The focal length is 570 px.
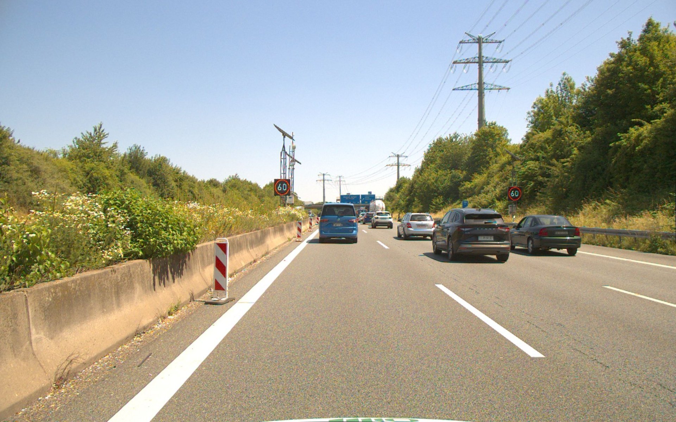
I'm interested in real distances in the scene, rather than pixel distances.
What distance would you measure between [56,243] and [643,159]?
37.2m

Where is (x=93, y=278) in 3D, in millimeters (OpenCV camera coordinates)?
(-2659, 720, 6045)

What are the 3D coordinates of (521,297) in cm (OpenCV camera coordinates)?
(316, 152, 1005)

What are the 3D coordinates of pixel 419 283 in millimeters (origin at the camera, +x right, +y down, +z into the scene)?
(1566, 1505, 11773)

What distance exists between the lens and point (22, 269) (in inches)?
200

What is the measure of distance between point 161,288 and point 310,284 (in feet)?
13.7

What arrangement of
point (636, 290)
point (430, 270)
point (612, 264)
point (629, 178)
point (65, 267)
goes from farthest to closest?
point (629, 178) → point (612, 264) → point (430, 270) → point (636, 290) → point (65, 267)

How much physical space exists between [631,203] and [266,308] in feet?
100

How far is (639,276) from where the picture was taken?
44.0ft

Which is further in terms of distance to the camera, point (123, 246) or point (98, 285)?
point (123, 246)

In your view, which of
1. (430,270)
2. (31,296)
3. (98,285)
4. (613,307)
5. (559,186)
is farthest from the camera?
(559,186)

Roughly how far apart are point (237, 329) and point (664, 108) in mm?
38880

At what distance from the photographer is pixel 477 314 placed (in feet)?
27.5

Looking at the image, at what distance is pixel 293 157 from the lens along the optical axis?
148 ft

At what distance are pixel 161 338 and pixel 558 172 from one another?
41.7 metres

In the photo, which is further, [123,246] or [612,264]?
[612,264]

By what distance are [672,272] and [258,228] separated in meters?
12.6

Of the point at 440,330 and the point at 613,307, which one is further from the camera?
the point at 613,307

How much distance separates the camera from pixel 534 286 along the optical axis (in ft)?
38.0

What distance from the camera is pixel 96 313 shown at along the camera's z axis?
5.96m

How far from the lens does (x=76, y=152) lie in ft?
214

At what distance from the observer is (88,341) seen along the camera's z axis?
5640mm

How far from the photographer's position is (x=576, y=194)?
4193 centimetres
